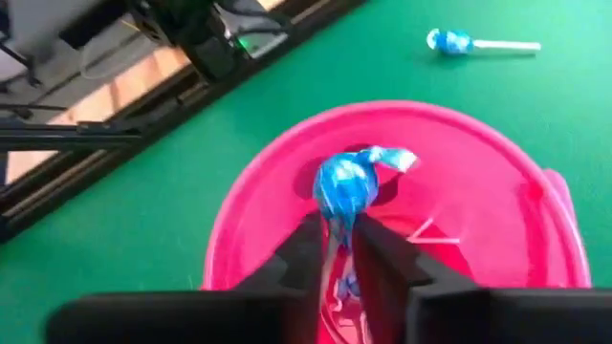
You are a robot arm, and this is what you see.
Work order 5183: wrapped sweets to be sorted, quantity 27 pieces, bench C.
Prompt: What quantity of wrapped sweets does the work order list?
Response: The work order lists 27 pieces.

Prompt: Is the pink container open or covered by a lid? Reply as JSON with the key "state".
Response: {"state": "open"}

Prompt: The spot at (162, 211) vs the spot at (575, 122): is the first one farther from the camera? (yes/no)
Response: Yes

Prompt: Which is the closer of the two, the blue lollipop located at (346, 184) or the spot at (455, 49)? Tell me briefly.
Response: The blue lollipop located at (346, 184), I think.

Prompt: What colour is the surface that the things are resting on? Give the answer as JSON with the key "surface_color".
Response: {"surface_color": "green"}

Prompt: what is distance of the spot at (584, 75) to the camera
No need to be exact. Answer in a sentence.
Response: I'd estimate 248 millimetres.

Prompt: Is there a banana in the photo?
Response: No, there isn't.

